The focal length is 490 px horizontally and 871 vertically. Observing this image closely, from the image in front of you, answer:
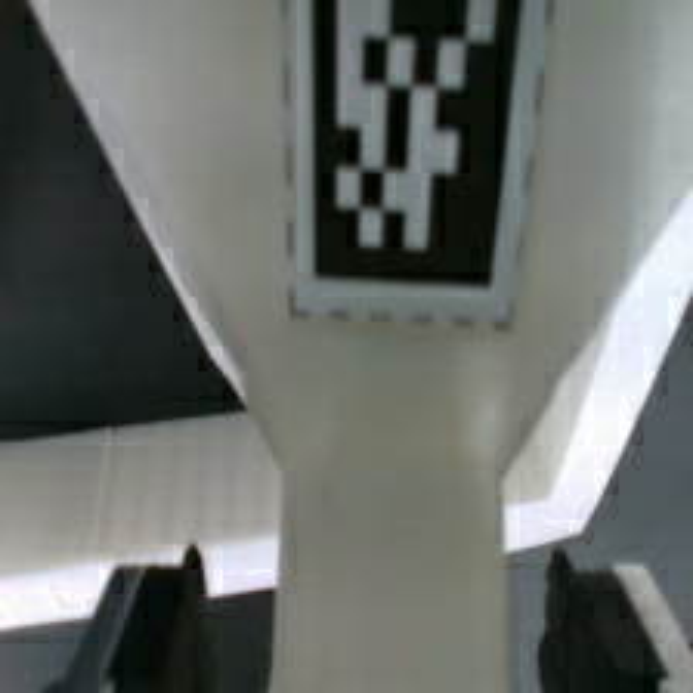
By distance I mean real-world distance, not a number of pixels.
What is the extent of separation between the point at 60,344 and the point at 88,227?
0.105ft

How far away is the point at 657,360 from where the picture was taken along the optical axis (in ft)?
0.460

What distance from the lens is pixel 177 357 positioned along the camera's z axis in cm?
16.3

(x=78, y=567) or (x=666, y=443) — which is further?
(x=666, y=443)

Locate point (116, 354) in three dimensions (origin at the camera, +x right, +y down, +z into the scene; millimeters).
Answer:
(-77, 2, 159)

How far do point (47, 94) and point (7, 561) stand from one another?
0.089 metres

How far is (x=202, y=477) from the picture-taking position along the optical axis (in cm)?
16.7

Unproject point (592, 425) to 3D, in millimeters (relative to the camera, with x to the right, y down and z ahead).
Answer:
(74, 15, 151)

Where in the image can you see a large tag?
[413,140]

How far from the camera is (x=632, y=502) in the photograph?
24.0cm

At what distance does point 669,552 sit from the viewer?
0.885 ft

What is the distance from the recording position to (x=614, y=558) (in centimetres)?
26.5

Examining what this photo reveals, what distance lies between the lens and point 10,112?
120 millimetres

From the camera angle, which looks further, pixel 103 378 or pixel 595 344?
pixel 103 378

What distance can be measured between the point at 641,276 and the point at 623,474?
0.405 feet

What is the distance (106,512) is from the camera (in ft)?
0.532

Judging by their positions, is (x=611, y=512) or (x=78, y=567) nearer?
(x=78, y=567)

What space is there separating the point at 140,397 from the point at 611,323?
0.148 m
